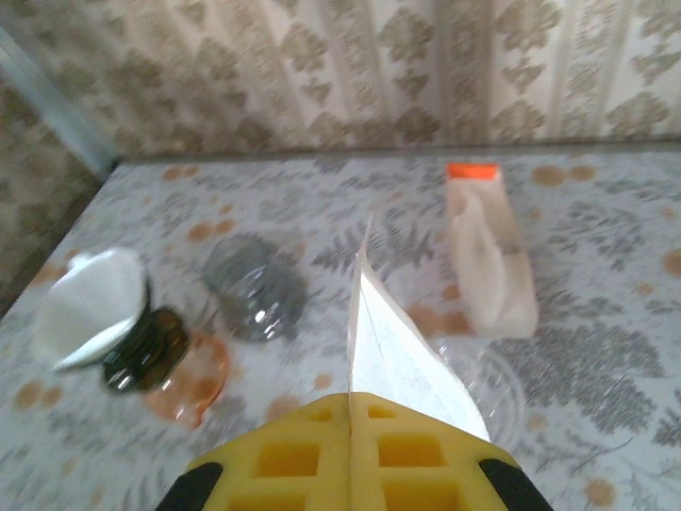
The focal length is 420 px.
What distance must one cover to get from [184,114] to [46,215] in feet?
1.060

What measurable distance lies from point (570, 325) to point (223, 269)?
0.366 meters

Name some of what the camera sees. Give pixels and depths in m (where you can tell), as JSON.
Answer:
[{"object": "dark dripper", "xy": [145, 358], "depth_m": 0.380}, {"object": "filter bag", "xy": [488, 251], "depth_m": 0.371}, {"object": "white filter", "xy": [95, 314], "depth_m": 0.387}, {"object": "clear glass", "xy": [500, 389]}, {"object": "orange server", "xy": [196, 383]}, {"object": "grey glass", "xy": [253, 289]}]

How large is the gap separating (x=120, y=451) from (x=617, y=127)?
72.9cm

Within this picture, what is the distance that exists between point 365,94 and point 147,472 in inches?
21.51

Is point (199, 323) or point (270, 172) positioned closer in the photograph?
point (199, 323)

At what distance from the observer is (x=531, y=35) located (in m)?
0.482

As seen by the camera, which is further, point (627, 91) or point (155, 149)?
point (155, 149)

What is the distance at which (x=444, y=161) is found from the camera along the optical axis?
59.8cm

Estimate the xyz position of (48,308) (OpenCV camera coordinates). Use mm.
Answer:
(-259, 46, 360)

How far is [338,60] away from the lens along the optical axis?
0.567 meters

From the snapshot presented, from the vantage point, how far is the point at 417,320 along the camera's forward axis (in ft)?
1.516

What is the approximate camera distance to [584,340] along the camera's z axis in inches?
15.95

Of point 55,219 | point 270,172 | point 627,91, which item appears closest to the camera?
point 627,91

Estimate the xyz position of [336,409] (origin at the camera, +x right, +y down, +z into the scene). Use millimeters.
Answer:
(-1, 30, 82)

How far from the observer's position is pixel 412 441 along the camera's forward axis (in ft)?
0.233

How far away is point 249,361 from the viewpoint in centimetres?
48.3

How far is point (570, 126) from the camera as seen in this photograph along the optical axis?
0.562 meters
